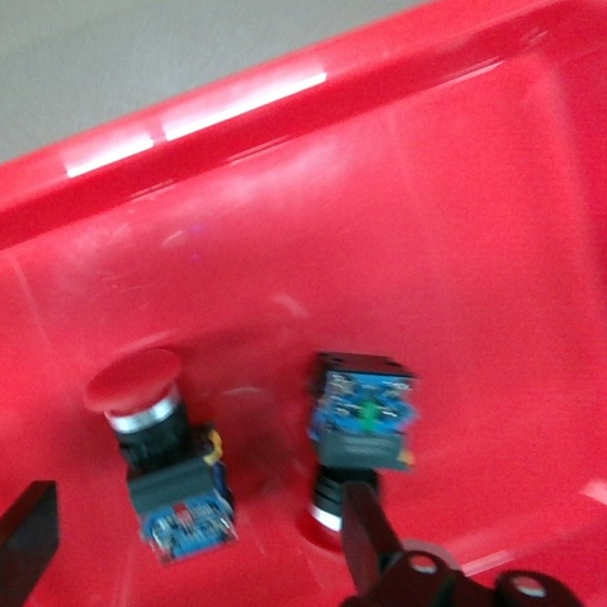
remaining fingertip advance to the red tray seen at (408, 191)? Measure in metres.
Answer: Around 0.045 m forward.
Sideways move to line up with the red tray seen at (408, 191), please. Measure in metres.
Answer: From here, 0.082 m right.
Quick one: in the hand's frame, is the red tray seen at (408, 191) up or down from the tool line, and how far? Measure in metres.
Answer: It's 0.106 m up.
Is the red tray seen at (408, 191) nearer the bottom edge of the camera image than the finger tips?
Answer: No.
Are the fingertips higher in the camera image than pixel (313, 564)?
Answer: Yes.
